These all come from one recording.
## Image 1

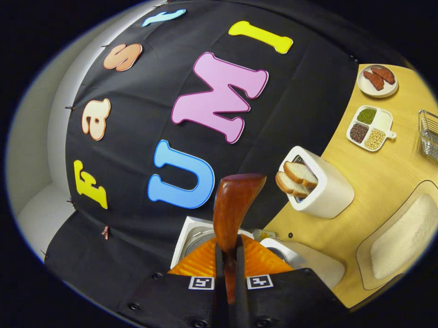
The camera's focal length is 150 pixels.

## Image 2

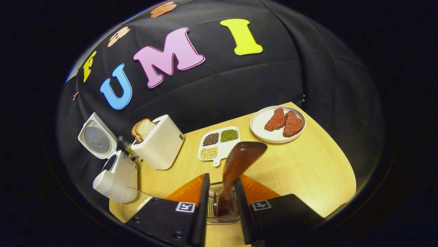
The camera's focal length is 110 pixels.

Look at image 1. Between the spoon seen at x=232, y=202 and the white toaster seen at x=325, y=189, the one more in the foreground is the spoon.
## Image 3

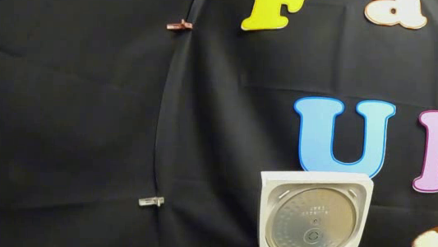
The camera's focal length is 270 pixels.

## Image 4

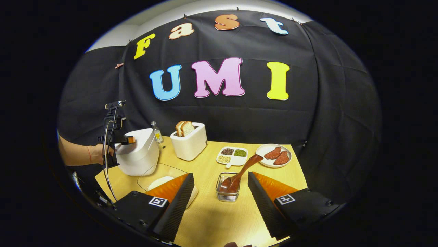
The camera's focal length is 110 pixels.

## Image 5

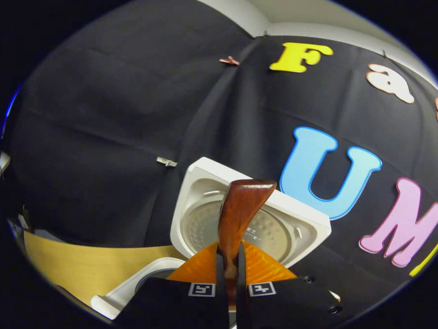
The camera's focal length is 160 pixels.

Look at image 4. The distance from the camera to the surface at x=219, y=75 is 64.7 cm.
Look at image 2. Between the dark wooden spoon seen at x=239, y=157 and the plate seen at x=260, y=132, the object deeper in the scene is the plate.
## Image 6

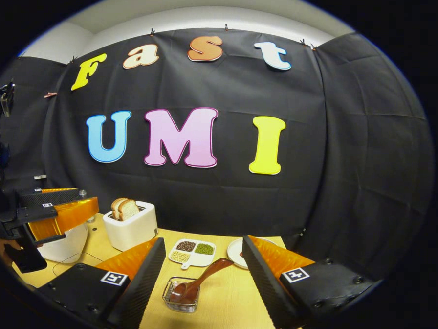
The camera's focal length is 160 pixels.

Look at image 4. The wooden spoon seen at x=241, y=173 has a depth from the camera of 32.4 cm.
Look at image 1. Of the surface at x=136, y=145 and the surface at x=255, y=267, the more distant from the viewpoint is the surface at x=136, y=145.
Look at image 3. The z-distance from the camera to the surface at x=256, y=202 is 84.5 cm.
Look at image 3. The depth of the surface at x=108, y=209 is 77.3 cm.
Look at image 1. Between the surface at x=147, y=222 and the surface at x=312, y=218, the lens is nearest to the surface at x=312, y=218.
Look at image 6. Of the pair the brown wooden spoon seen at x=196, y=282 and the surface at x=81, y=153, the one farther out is the surface at x=81, y=153.
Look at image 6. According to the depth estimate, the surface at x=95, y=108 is 66.3 cm from the camera.
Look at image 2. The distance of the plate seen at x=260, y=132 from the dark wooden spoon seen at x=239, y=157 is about 28.2 cm.
